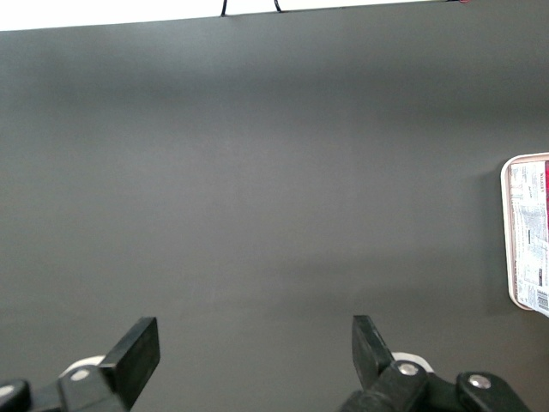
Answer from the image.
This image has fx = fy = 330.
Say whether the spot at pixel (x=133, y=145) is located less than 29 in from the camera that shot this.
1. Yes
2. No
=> 1
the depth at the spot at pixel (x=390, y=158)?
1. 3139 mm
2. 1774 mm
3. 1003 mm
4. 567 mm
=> 4
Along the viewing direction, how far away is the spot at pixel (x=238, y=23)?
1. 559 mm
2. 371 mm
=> 1
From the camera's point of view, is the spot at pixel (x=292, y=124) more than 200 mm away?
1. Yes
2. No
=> 1
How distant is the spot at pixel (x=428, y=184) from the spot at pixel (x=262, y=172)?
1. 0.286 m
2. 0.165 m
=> 1
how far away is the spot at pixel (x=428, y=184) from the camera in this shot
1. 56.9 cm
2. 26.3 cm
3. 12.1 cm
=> 1
